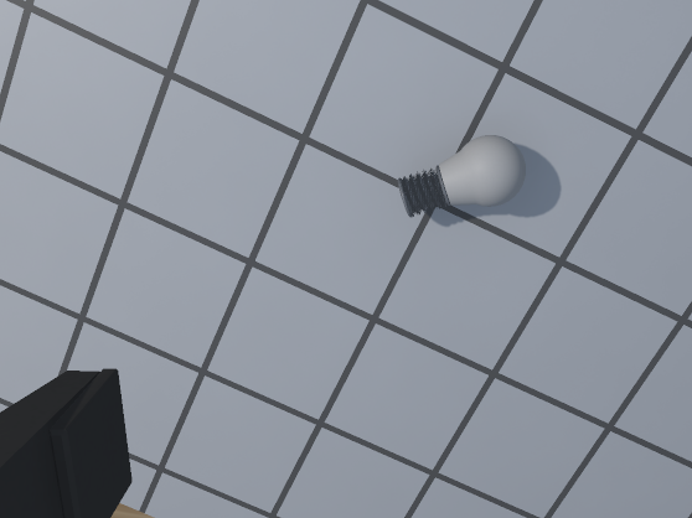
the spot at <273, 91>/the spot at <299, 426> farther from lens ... The spot at <299, 426>
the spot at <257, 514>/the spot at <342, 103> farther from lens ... The spot at <257, 514>
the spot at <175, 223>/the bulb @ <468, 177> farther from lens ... The spot at <175, 223>
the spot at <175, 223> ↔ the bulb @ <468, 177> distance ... 0.127 m
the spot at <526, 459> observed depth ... 0.324 m
